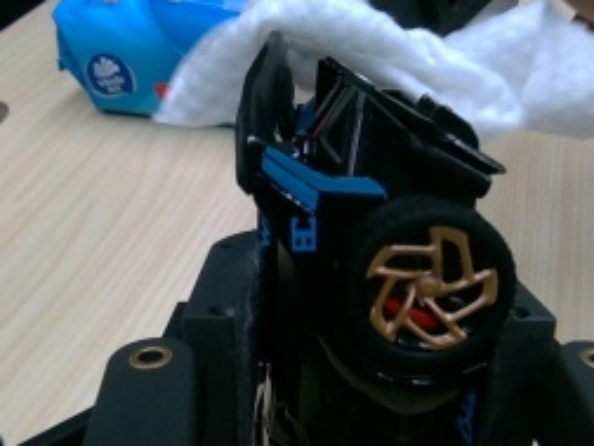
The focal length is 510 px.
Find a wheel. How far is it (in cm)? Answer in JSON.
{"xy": [430, 265], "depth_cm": 7.3}
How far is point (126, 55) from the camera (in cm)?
30.3
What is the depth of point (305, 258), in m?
0.078
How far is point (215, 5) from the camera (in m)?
0.283
